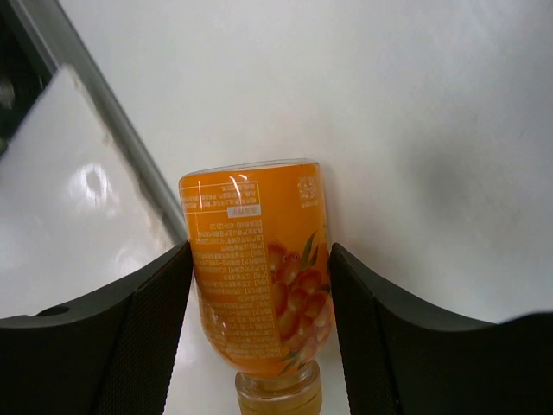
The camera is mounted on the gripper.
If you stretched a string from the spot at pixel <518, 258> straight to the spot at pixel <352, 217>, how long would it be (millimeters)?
72 millimeters
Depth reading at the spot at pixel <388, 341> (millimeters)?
71 millimeters
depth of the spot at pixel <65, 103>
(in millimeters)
229 millimeters
